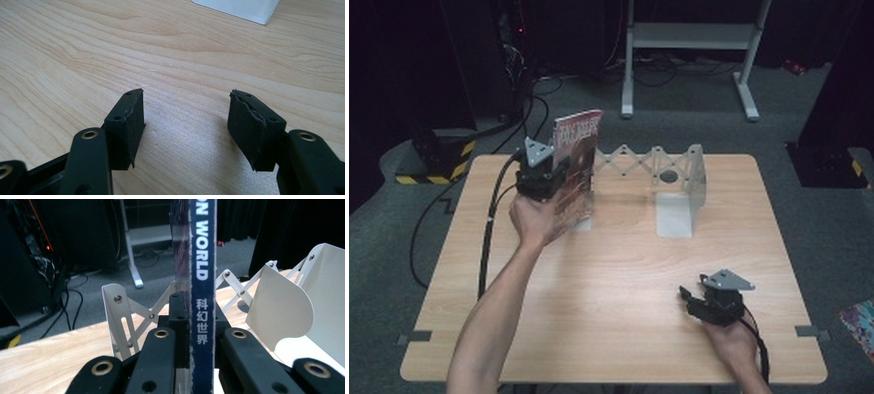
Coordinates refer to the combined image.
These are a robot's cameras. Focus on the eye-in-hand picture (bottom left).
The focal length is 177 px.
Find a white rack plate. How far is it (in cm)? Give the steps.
Location: (281, 309)
Edge pixels: (254, 296), (305, 333)
Span in pixels = sqrt((305 - 254)**2 + (333 - 296)**2) = 63 px
Real span ~ 9.4 cm
Distance = focal length * real span / span in pixels = 177 * 9.4 / 63 = 26.4 cm
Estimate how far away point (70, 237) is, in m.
1.505
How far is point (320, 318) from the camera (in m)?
0.309
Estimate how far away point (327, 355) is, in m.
0.310
